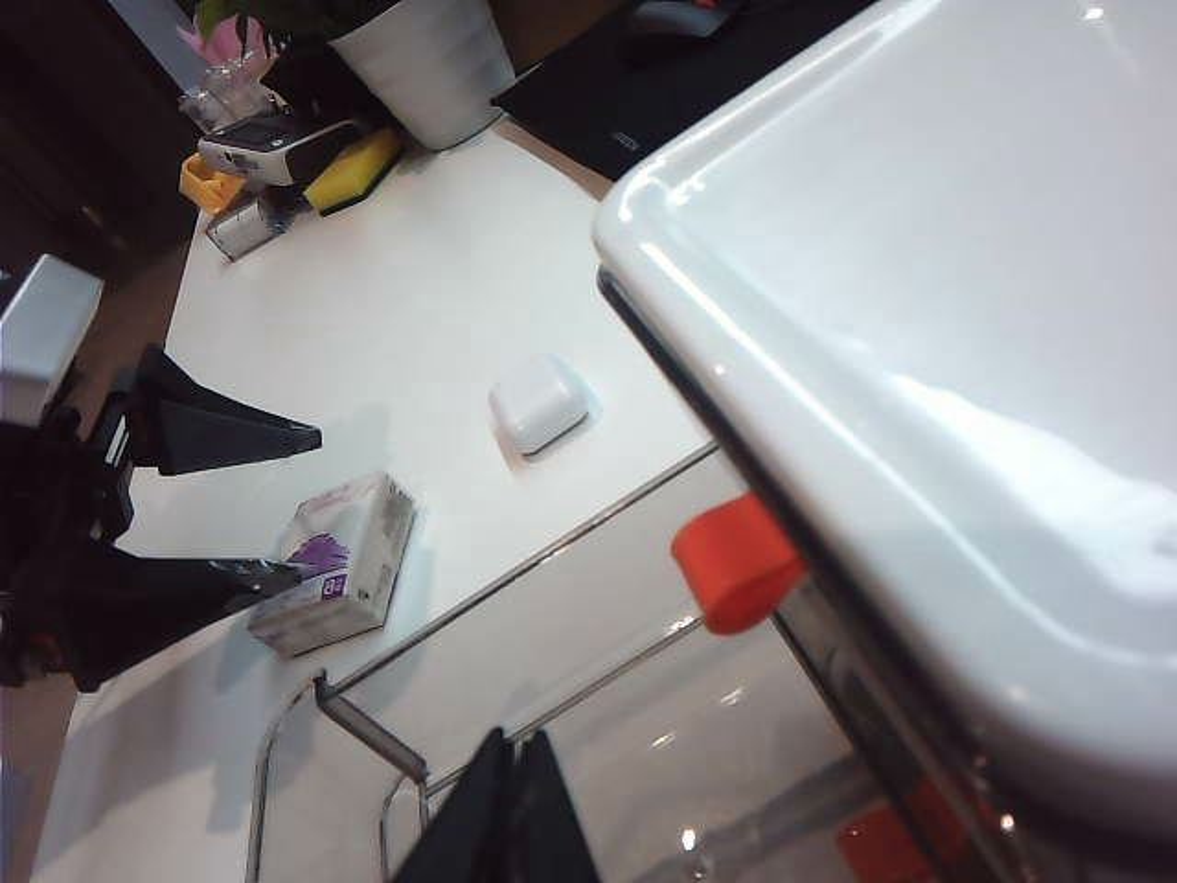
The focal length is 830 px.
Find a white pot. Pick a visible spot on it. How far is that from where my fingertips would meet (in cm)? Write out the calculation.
Where the fingertips would meet: at (520, 764), depth ≈ 9.6 cm
White pot: at (431, 56), depth ≈ 79.0 cm
Ahead = object depth - fingertip depth = 79.0 - 9.6 = 69.4 cm
Right of the fingertips ≈ -14.9 cm
Down from the fingertips ≈ -39.7 cm
Total distance = √(ahead² + right² + down²) = √(69.4² + (-14.9)² + (-39.7)²) = 81.3 cm
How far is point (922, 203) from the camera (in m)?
0.102
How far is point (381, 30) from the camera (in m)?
0.769
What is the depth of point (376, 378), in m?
0.542
